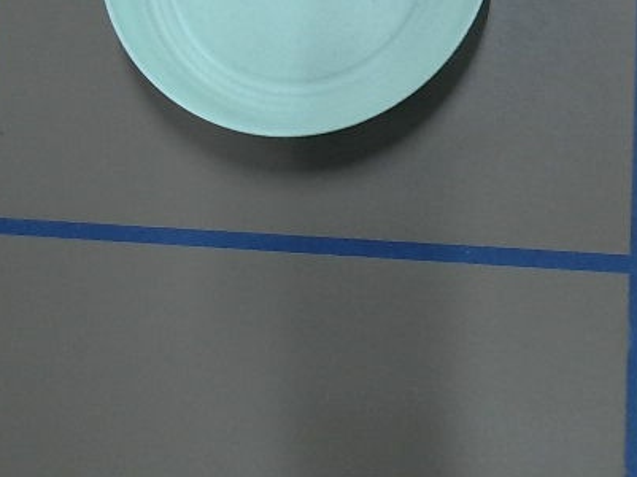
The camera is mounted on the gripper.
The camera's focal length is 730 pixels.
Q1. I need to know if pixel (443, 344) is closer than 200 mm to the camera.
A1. no

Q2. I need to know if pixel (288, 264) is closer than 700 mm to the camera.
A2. yes

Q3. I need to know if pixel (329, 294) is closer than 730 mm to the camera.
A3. yes

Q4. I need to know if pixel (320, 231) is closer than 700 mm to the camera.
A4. yes

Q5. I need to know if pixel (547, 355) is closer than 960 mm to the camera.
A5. yes

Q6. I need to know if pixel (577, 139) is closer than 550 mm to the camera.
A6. yes

